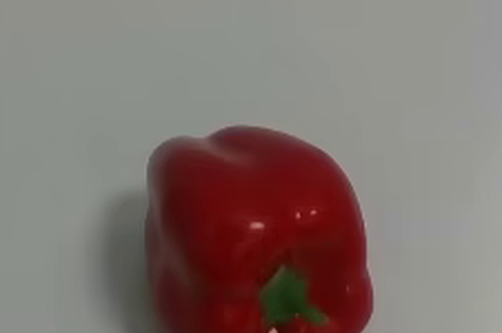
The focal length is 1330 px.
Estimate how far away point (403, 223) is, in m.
0.509
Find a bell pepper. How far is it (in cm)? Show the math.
Position in the image: (256, 238)
Edge pixels: (150, 269), (363, 234)
Span in the image = √((363 - 150)² + (269 - 234)²) = 216 px
Actual span ≈ 7.2 cm
Distance from the camera = focal length × actual span / span in the image = 1330 × 7.2 / 216 = 44.3 cm
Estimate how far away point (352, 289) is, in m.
0.437
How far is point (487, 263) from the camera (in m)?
0.496
